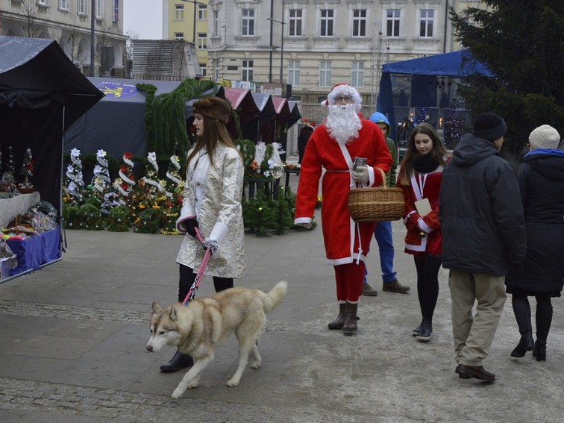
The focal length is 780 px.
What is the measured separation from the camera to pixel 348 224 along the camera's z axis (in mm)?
6433

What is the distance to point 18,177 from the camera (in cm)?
908

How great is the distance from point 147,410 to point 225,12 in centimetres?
6695

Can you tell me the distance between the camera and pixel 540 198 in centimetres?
579

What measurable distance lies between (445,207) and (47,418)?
9.58 ft

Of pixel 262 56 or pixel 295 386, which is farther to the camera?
pixel 262 56

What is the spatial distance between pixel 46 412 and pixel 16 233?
3.92 meters

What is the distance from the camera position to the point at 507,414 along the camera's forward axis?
4862 millimetres

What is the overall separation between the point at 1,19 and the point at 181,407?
148 feet

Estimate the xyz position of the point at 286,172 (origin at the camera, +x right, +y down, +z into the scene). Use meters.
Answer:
(0.09, -0.74, 14.89)

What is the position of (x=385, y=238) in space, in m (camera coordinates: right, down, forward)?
(1.08, 0.28, 8.22)

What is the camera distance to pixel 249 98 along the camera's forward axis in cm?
1784

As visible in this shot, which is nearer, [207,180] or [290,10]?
[207,180]

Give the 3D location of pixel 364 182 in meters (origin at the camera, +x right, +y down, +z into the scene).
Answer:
(0.66, -0.23, 6.32)

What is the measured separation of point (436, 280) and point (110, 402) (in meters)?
2.78

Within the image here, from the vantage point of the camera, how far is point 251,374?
18.0 feet

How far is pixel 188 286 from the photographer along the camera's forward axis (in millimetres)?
5518

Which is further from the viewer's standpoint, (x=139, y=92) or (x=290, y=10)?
(x=290, y=10)

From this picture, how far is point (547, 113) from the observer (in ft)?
50.4

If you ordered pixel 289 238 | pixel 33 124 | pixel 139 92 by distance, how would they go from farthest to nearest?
1. pixel 139 92
2. pixel 289 238
3. pixel 33 124

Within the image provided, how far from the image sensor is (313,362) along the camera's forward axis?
578 centimetres

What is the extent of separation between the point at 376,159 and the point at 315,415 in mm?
2545

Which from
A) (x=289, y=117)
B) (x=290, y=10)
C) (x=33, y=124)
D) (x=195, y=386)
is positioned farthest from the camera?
(x=290, y=10)
